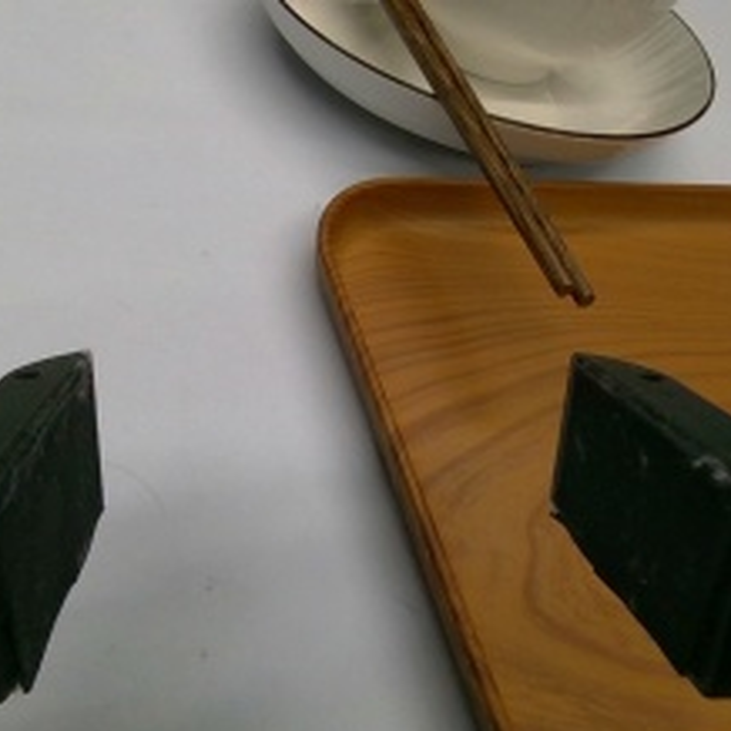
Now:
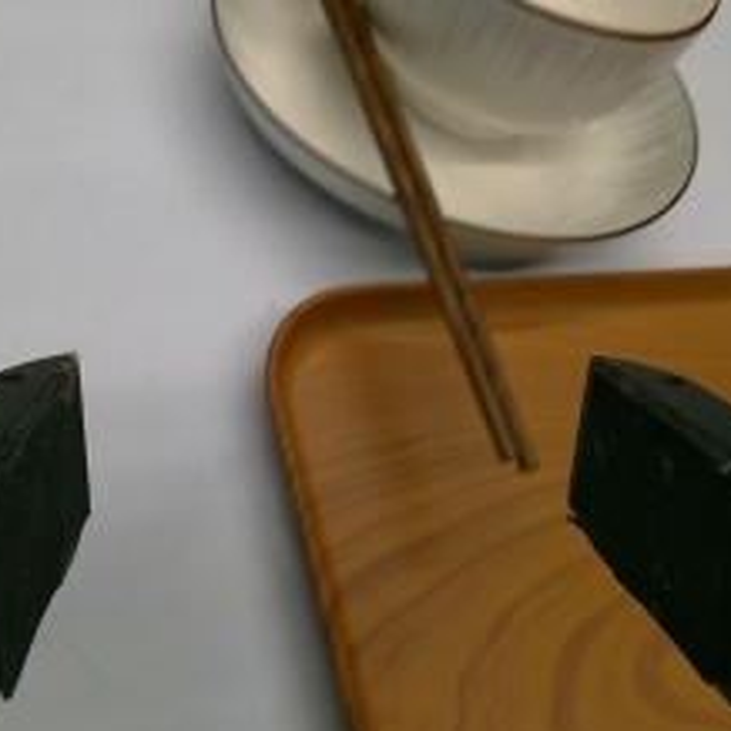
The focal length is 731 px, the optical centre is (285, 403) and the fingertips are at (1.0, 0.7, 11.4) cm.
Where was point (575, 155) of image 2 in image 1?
[597, 85]
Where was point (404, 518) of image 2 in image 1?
[458, 378]
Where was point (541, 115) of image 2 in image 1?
[564, 43]
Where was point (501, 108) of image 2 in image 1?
[529, 36]
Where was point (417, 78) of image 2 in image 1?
[451, 18]
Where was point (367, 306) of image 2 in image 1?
[411, 199]
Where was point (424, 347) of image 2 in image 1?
[466, 239]
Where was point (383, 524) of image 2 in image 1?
[439, 382]
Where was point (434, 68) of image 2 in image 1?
[465, 5]
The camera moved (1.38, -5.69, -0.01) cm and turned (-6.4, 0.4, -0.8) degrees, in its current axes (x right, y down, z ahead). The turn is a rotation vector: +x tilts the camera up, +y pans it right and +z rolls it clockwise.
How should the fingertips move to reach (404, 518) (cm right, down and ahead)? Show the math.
In image 1: (458, 378)
Lens distortion: small
Corrected for the turn = (458, 378) rotated by (6.4, -0.4, 0.8) degrees = (455, 298)
Parallax in y = 298 - 518 = -220 px
Pixels from centre = 298 - 403 = -105 px
Depth = (focal length · move down - pixels from centre · move ahead) / parallax = (731 · (-5.69) - (-105) · (-0.01)) / (-220) = (-4159.39 - 1.05) / (-220) = -4160.44 / (-220) = 18.9 cm
Right of the camera = (x - centre x) · depth / focal length = (404 - 285) · 18.9 / 731 = 3.1 cm
Down from the camera = (y - centre y) · depth / focal length = (518 - 403) · 18.9 / 731 = 3.0 cm
From the fingertips = (right, down, depth) - fingertips = (3.1, 3.0, 18.9) - (1.0, 0.7, 11.4) = (2.1, 2.3, 7.5) cm
Would the fingertips close on that exact spot? no
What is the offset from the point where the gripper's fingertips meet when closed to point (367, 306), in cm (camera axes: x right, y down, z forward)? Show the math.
In image 1: (411, 199)
Lens distortion: small
Corrected for the turn = (411, 199) rotated by (6.4, -0.4, 0.8) degrees = (414, 110)
Parallax in y = 110 - 306 = -196 px
Pixels from centre = 110 - 403 = -293 px
Depth = (focal length · move down - pixels from centre · move ahead) / parallax = (731 · (-5.69) - (-293) · (-0.01)) / (-196) = (-4159.39 - 2.93) / (-196) = -4162.32 / (-196) = 21.2 cm
Right of the camera = (x - centre x) · depth / focal length = (367 - 285) · 21.2 / 731 = 2.4 cm
Down from the camera = (y - centre y) · depth / focal length = (306 - 403) · 21.2 / 731 = -2.8 cm
From the fingertips = (right, down, depth) - fingertips = (2.4, -2.8, 21.2) - (1.0, 0.7, 11.4) = (1.4, -3.5, 9.8) cm
Would the fingertips close on that exact spot? no
